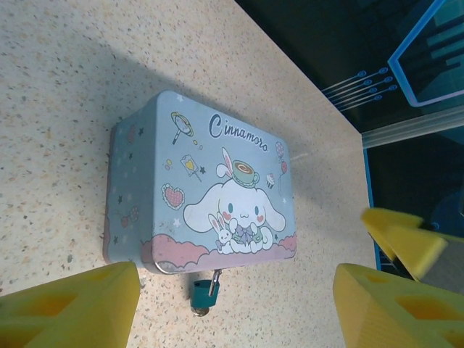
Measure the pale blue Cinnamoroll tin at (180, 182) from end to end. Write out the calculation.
True span ~ 18.3 cm
Edge pixels: (108, 178), (292, 189)
Span in the image = sqrt((292 - 108)**2 + (189 - 178)**2) = 184 px
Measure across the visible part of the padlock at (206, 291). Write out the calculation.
True span ~ 2.4 cm
Edge pixels: (192, 290), (217, 293)
Span in the image = sqrt((217 - 192)**2 + (293 - 290)**2) = 25 px
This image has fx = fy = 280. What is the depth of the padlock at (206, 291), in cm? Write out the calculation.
Distance from the camera = focal length * true span / span in the image = 280 * 2.4 / 25 = 26.9 cm
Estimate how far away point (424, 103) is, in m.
0.707
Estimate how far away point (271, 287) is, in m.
0.371
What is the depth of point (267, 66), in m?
0.485
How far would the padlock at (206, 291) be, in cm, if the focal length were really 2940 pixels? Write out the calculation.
Distance from the camera = focal length * true span / span in the image = 2940 * 2.4 / 25 = 282.2 cm
